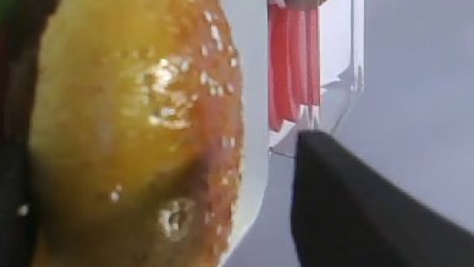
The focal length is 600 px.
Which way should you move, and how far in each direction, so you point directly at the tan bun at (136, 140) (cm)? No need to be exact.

left by 1 and up by 2

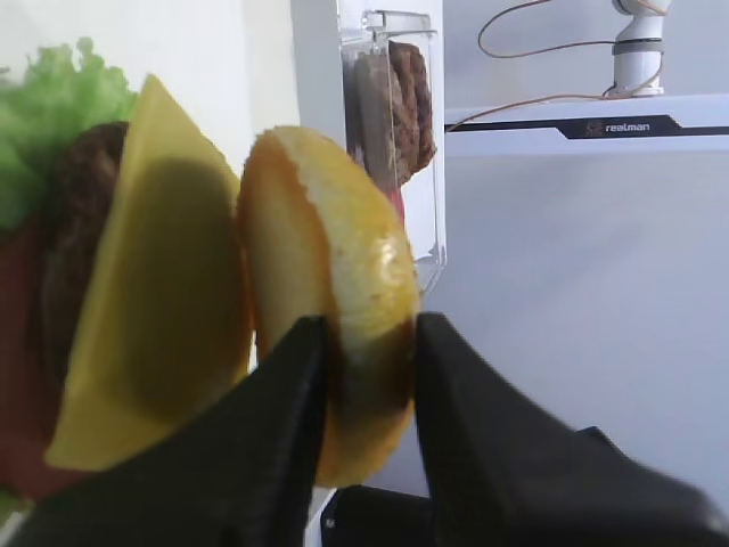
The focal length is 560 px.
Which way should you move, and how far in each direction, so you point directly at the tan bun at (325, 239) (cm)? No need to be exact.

left by 1 and up by 3

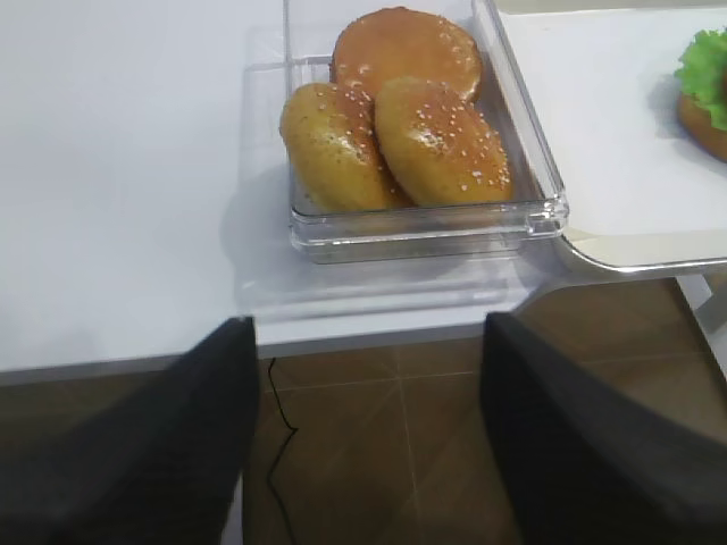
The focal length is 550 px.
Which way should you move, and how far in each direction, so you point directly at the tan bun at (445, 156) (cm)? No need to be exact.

right by 4 and up by 1

